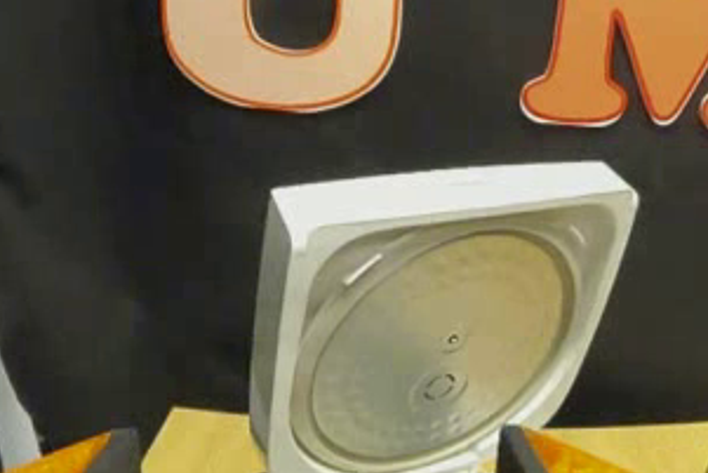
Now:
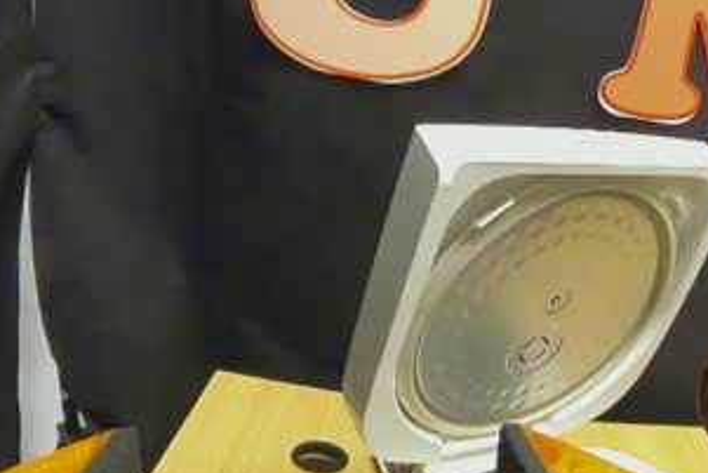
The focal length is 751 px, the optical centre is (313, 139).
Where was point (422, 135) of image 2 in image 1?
[279, 200]
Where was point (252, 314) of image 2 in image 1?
[207, 346]
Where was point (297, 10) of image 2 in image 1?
[212, 48]
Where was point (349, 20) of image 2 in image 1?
[264, 52]
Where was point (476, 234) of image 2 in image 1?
[346, 292]
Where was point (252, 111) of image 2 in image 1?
[184, 150]
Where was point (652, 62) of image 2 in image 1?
[573, 65]
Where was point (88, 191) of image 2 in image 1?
[34, 241]
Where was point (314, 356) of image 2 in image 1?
hidden
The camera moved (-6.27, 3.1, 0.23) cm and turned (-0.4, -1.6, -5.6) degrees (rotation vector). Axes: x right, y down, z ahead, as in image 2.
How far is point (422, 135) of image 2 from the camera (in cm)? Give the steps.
Same point in image 1: (279, 200)
Lens distortion: too large to triangulate
Depth by eye ~ 35.8 cm
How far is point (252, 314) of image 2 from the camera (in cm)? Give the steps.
Same point in image 1: (207, 346)
Lens distortion: too large to triangulate
Depth by eye ~ 99.1 cm
